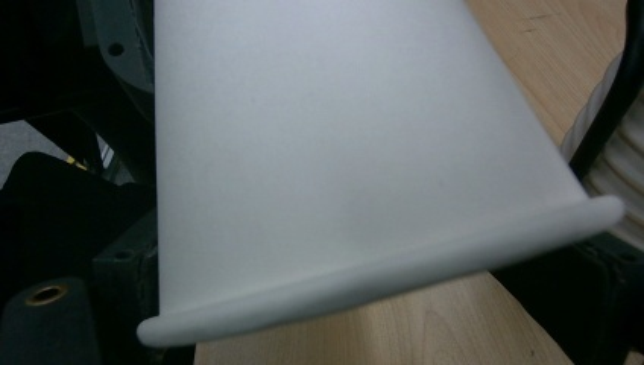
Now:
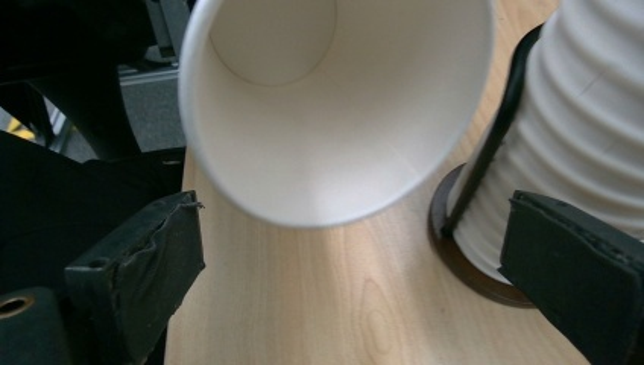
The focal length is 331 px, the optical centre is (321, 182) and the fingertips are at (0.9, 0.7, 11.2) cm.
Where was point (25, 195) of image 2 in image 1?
[54, 216]
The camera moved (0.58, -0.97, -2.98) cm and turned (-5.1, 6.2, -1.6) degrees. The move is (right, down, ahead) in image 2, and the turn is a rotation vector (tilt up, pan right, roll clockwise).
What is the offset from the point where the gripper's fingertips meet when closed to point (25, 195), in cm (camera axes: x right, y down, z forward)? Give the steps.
In image 1: (54, 216)
Lens distortion: small
With the camera's turn undone = (54, 216) rotated by (5.1, -6.2, 1.6) degrees = (-10, 180)
Shift in x = -10 - 25 = -35 px
Pixels from centre = -10 - 321 = -331 px
Depth = (focal length × move right - pixels from centre × move ahead) / shift = (331 × 0.58 - (-331) × (-2.98)) / (-35) = (191.98 - 986.38) / (-35) = -794.4 / (-35) = 22.7 cm
Right of the camera ≈ -20.5 cm
Down from the camera ≈ 0.9 cm
Offset = (right, down, depth) - fingertips = (-20.5, 0.9, 22.7) - (0.9, 0.7, 11.2) = (-21.4, 0.2, 11.5) cm
Would the fingertips close on that exact spot? no
